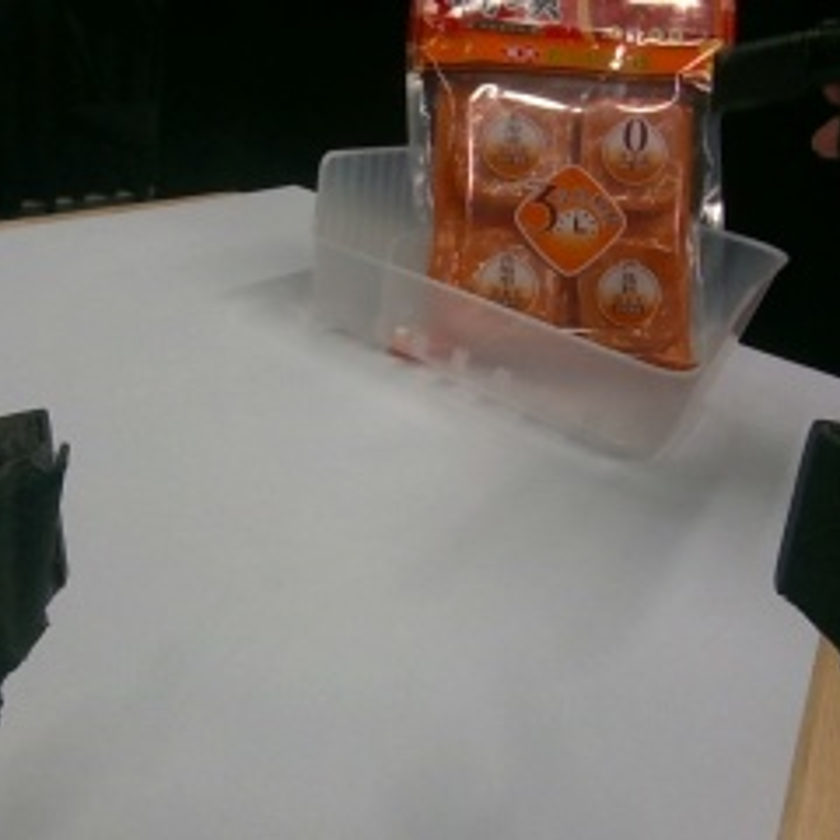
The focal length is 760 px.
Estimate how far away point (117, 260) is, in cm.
48.8
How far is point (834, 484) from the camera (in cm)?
8.3
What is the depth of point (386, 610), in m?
0.251
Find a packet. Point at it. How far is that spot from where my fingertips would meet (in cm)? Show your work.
Where the fingertips would meet: pixel (414, 471), depth ≈ 11.4 cm
Packet: pixel (565, 127), depth ≈ 41.7 cm
Ahead = object depth − fingertip depth = 41.7 − 11.4 = 30.3 cm
Right of the fingertips ≈ 10.9 cm
Down from the fingertips ≈ -16.9 cm
Distance = √(ahead² + right² + down²) = √(30.3² + 10.9² + (-16.9)²) = 36.4 cm
